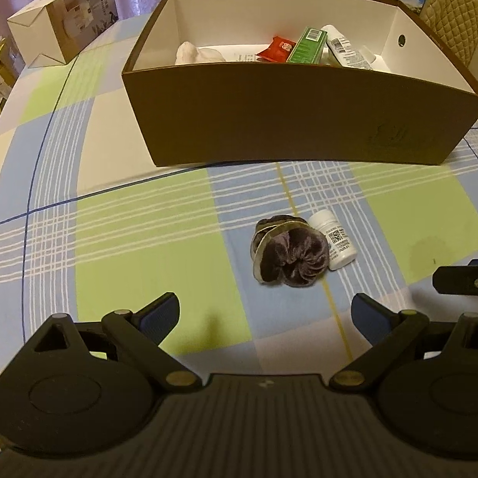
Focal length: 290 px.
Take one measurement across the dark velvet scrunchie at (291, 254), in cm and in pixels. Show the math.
Real size: about 5.7 cm
Opposite edges: (288, 286), (292, 215)
Size in the image = sqrt((292 - 288)^2 + (286 - 215)^2) = 71 px
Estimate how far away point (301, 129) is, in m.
0.248
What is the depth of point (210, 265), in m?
0.239
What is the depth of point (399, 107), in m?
0.222
